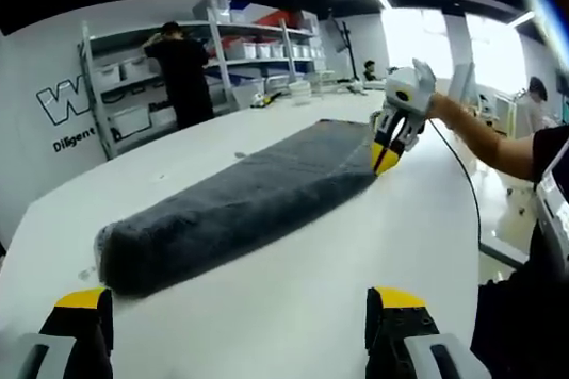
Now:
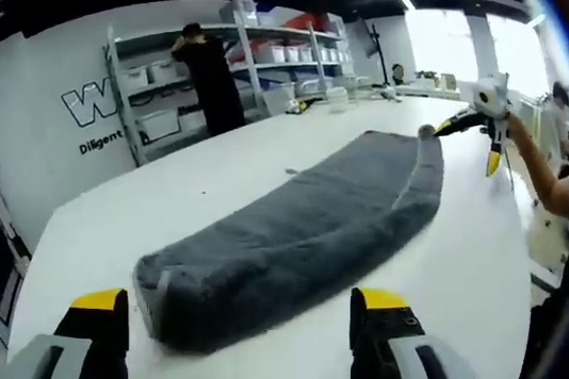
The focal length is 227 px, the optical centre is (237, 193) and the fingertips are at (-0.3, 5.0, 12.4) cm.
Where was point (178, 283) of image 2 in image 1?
[122, 231]
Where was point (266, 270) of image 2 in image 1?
[197, 224]
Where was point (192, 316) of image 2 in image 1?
[132, 258]
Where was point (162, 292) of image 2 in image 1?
[107, 238]
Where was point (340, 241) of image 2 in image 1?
[265, 201]
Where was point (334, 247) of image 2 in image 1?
[258, 207]
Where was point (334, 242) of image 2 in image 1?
[259, 202]
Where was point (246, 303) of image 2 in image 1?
[178, 250]
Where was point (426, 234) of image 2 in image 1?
[360, 202]
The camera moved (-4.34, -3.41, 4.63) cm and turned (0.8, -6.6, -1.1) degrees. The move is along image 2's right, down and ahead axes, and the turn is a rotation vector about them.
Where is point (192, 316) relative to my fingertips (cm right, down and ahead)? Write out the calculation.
In image 1: (132, 258)
Lens distortion: too large to triangulate
Estimated depth ≈ 15.9 cm
Right of the camera ≈ -3.6 cm
Down from the camera ≈ 9.8 cm
Offset = (right, down, depth) − fingertips = (-3.6, 9.8, 15.9) − (-0.3, 5.0, 12.4) = (-3.3, 4.8, 3.5) cm
Between the fingers? no
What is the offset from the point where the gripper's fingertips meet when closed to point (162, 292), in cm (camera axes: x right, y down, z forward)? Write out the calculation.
In image 1: (107, 238)
Lens distortion: too large to triangulate
Estimated depth ≈ 15.6 cm
Right of the camera ≈ -5.8 cm
Down from the camera ≈ 7.6 cm
Offset = (right, down, depth) − fingertips = (-5.8, 7.6, 15.6) − (-0.3, 5.0, 12.4) = (-5.5, 2.6, 3.2) cm
Between the fingers? no
